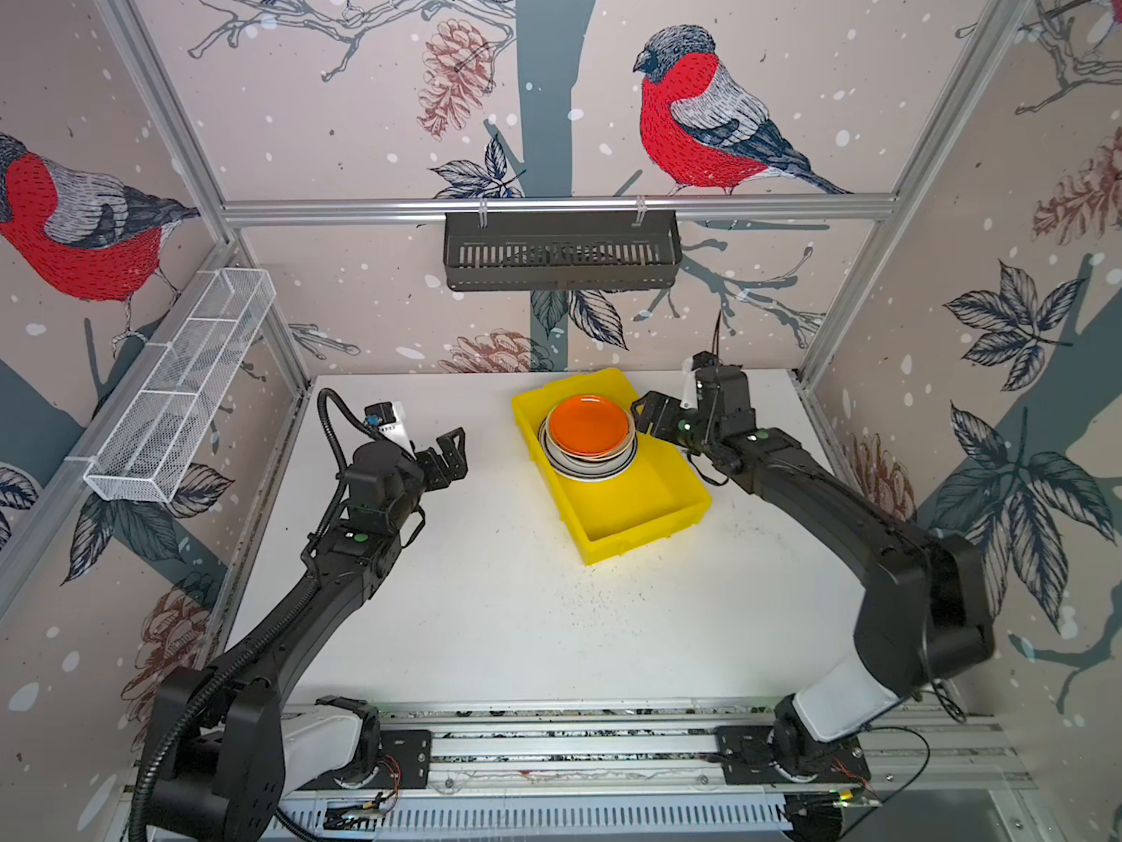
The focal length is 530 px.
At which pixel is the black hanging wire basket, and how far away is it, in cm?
(487, 252), 96.9 cm
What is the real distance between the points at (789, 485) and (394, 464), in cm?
45.2
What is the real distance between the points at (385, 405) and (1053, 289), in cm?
87.1
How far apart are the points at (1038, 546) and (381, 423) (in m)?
0.88
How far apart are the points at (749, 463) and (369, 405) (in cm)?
49.4
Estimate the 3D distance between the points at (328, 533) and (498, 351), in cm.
69.6
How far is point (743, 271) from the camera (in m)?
1.11
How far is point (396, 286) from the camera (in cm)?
110.6
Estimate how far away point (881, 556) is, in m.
0.48
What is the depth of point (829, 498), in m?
0.55
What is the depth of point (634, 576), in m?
0.93
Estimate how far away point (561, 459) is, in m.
1.05
